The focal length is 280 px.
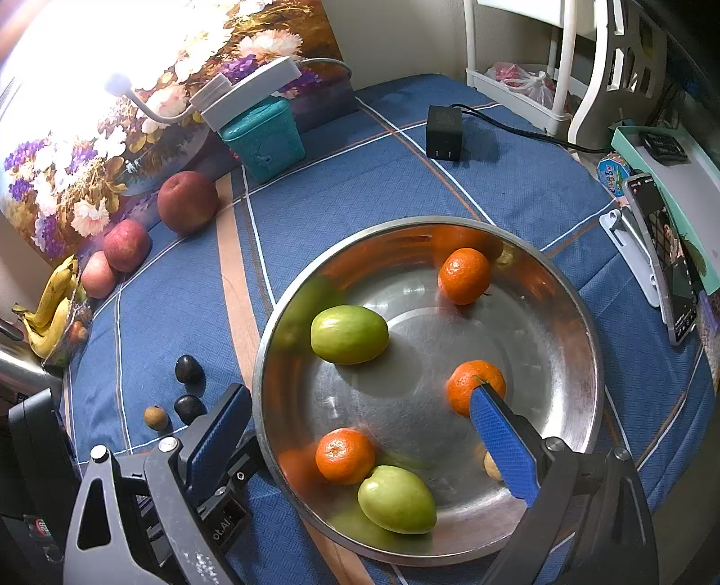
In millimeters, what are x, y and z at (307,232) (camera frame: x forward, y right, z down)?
(249, -48, -72)

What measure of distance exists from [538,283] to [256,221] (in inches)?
10.64

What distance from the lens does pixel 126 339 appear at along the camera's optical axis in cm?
25.6

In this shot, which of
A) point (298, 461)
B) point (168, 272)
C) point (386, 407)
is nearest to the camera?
point (298, 461)

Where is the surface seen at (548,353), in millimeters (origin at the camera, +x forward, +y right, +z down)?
(164, 137, 32)

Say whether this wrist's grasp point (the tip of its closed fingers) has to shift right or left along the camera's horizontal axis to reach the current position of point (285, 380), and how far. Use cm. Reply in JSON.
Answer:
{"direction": "left", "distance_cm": 5.3}

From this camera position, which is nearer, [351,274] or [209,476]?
[209,476]

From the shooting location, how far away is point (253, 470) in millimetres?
140

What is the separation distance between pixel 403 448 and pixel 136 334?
0.319 m

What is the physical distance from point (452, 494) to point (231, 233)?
1.036 ft

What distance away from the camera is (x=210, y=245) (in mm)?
272

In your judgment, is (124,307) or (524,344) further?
(124,307)

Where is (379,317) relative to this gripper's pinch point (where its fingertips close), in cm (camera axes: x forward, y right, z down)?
(4.8, 1.2, -3.1)

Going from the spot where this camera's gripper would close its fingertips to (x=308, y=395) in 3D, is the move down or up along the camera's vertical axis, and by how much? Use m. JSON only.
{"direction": "down", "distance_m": 0.026}

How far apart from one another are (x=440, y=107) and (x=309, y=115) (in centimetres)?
18.1

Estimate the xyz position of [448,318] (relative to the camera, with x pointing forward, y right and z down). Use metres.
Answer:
(0.195, 0.066, 0.007)

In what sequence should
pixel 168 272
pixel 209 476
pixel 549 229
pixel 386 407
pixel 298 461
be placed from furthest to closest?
pixel 168 272 → pixel 549 229 → pixel 386 407 → pixel 298 461 → pixel 209 476

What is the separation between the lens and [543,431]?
14.5cm

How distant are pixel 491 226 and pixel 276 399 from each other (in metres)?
0.196

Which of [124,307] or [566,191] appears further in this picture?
[124,307]

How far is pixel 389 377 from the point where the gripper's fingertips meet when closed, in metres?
0.063

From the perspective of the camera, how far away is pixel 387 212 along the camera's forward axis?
24.1cm

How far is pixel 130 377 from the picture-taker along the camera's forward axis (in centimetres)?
23.4

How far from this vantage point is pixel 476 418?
0.104m

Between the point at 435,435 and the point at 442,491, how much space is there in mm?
42

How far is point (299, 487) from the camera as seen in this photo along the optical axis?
0.144m

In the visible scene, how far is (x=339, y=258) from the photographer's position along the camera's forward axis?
19.8 cm
